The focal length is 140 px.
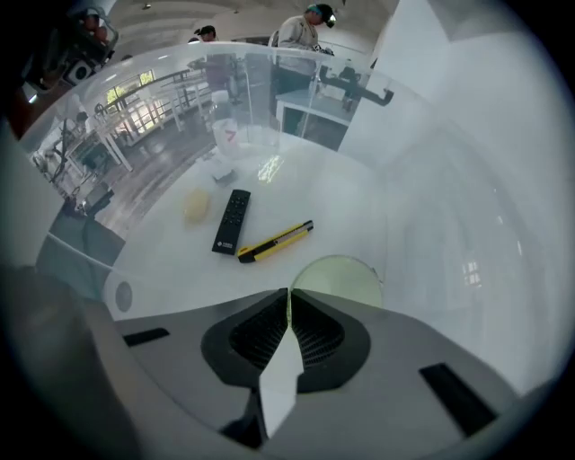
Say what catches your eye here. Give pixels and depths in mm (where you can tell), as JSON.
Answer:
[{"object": "yellow utility knife", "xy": [274, 241], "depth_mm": 255}, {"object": "black remote", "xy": [231, 221], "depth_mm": 261}, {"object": "clear basket", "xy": [423, 206]}]

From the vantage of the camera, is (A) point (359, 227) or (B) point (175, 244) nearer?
(B) point (175, 244)

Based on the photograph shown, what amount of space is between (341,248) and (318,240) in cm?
5.6

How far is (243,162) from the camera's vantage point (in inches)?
14.66

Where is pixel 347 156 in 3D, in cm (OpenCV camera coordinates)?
(21.0, -25.3, 44.0)

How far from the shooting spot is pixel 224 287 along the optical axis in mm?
219

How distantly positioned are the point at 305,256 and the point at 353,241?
12.4cm

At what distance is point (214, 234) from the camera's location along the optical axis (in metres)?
0.260

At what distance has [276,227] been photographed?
0.949 feet

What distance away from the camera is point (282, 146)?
0.427 meters

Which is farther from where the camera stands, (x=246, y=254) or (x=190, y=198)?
(x=190, y=198)

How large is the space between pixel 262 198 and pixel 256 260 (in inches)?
5.99

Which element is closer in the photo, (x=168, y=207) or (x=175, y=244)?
(x=175, y=244)

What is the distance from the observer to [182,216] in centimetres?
27.0

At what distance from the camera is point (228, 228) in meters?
0.253

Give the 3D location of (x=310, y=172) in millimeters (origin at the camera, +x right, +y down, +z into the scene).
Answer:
(63, -158, 383)

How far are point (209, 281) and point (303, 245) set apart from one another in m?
0.194

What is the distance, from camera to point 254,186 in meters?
0.333
